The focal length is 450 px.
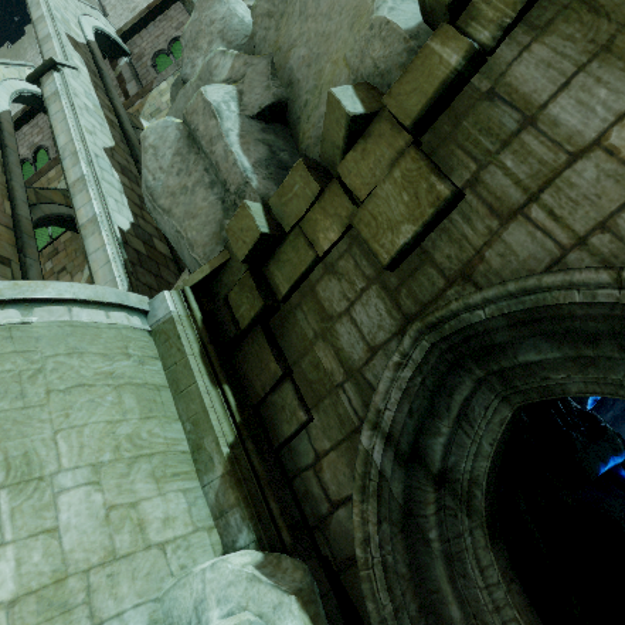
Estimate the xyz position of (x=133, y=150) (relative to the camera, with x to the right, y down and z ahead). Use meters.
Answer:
(-4.96, -4.53, 12.35)

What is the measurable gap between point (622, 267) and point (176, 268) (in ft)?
29.5

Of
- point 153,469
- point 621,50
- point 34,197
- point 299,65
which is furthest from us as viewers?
point 34,197

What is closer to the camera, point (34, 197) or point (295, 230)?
point (295, 230)

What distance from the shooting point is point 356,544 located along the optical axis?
437 cm

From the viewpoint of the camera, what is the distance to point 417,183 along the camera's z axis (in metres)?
3.98

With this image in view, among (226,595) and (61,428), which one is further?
(61,428)

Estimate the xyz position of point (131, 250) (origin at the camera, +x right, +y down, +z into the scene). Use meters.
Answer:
(-3.53, -1.25, 8.80)

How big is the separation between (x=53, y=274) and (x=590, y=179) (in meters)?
18.5

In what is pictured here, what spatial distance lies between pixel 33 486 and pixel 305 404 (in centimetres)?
253

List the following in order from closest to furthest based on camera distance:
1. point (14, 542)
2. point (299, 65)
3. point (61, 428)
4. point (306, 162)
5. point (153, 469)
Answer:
point (14, 542) → point (61, 428) → point (153, 469) → point (306, 162) → point (299, 65)

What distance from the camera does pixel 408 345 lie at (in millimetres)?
4054

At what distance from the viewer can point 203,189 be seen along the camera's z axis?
20.6 ft

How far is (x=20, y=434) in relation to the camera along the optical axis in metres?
3.85

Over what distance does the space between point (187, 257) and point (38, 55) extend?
28.9 m

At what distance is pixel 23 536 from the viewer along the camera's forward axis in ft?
11.3

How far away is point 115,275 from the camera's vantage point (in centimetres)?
806

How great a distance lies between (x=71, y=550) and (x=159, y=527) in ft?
2.26

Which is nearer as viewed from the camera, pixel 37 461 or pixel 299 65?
pixel 37 461

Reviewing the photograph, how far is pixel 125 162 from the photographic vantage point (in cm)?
1152

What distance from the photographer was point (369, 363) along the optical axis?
4486 mm

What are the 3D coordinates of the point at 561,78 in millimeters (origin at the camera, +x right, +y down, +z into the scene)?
(1912, -1800, 3340)

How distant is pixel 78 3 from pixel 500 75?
69.4ft
